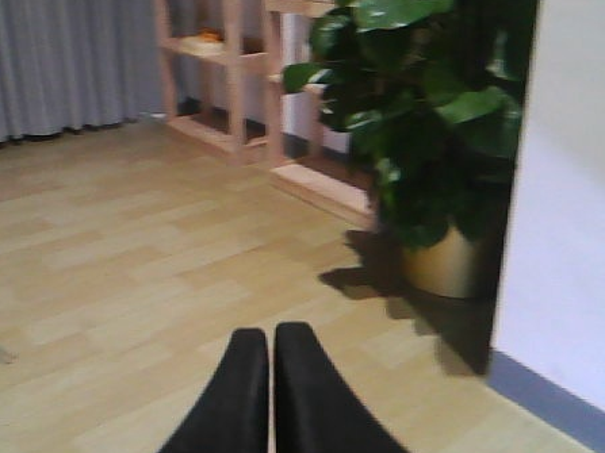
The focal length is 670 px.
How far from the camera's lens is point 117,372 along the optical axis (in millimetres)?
1644

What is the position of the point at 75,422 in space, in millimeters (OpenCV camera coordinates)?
(-503, 434, 1479)

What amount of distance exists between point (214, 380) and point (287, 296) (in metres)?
1.93

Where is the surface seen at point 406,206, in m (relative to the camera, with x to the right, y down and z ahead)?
(0.275, -0.054, 1.786)

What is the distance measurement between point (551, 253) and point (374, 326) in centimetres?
59.3

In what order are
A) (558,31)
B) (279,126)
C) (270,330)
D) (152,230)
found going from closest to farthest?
(558,31) < (270,330) < (152,230) < (279,126)

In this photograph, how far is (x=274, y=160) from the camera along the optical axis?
9.419 ft

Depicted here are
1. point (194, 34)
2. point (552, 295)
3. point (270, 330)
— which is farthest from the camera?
point (194, 34)

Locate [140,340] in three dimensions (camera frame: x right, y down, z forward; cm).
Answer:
(-43.3, 30.3, 177.7)

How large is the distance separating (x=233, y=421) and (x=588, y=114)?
4.381 feet

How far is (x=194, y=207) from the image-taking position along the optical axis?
260.0 centimetres

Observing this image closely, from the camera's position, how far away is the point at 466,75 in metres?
1.62

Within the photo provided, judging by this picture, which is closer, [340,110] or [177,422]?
[177,422]

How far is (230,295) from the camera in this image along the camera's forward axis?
78.95 inches

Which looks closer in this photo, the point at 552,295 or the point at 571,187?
the point at 571,187

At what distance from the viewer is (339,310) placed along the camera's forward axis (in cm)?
194.8

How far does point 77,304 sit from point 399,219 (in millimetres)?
951

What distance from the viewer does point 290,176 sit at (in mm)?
2758

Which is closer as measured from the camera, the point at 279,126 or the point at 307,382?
the point at 307,382

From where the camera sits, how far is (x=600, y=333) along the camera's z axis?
55.05 inches

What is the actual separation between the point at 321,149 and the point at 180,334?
1367 mm

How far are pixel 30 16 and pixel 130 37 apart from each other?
20.66 inches

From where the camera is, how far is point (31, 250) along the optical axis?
222.4 cm
